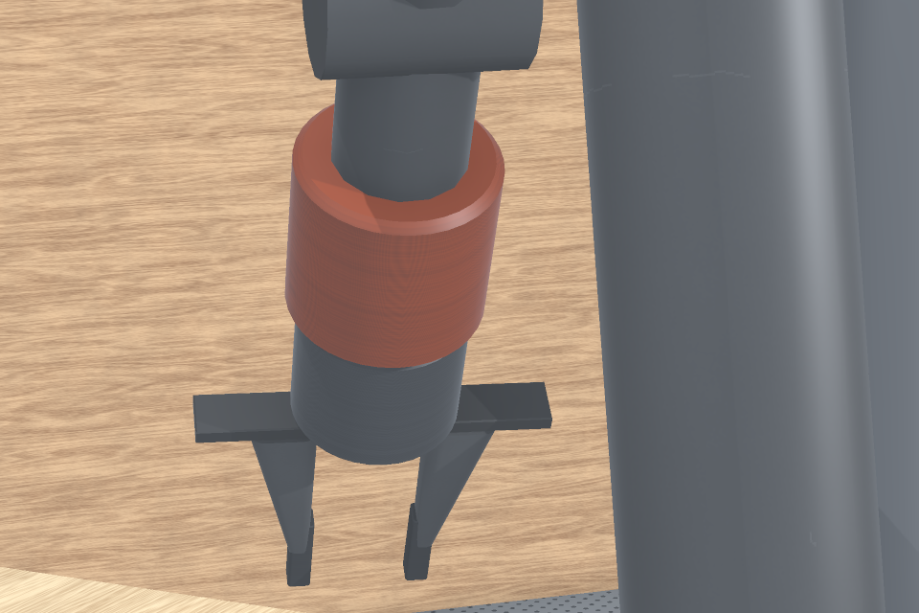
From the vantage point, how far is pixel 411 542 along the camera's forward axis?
82.3 cm

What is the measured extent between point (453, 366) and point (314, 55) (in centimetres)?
13.9

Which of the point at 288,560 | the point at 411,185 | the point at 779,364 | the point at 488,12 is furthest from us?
the point at 288,560

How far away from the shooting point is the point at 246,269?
12.097 feet

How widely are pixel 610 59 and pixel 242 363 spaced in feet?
11.136

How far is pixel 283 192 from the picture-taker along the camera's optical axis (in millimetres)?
3679

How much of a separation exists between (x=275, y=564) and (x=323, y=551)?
0.088 metres

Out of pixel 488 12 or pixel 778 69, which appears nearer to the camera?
pixel 778 69

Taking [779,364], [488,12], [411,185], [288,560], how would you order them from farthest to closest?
[288,560] > [411,185] > [488,12] > [779,364]

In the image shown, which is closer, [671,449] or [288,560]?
[671,449]

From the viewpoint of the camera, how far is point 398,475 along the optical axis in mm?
3817

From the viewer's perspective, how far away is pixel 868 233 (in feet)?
2.233

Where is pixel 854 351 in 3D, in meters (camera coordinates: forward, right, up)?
(0.347, 0.064, -0.007)

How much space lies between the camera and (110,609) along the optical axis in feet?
3.784

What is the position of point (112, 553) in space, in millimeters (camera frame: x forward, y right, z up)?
(3718, -600, -426)

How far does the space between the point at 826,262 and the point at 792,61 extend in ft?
0.106

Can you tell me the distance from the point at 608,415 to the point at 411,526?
46.8cm

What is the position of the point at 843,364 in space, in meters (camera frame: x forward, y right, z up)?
(0.343, 0.061, -0.009)

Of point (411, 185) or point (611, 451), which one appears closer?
point (611, 451)

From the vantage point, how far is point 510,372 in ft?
12.574

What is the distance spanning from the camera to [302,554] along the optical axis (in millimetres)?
818

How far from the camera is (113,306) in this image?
11.956 ft

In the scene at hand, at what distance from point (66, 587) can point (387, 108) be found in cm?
62.3
